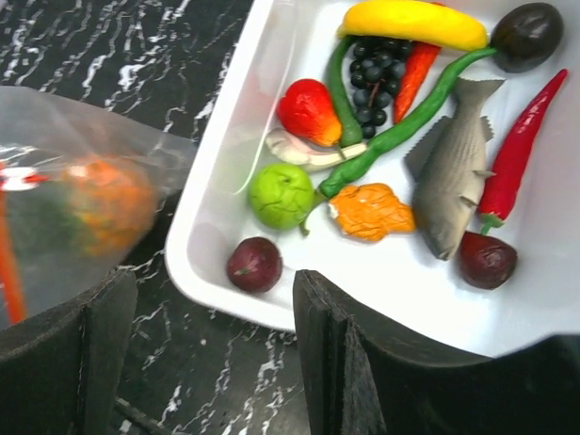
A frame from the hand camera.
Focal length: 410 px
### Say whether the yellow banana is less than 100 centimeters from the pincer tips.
yes

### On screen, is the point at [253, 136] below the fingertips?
no

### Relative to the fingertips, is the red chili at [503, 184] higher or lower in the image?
higher

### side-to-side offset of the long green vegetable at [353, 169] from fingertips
right 13.7 centimeters

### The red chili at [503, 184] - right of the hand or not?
yes

